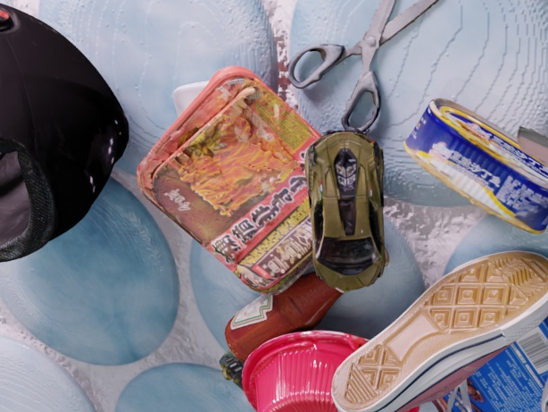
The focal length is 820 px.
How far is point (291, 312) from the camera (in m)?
0.82
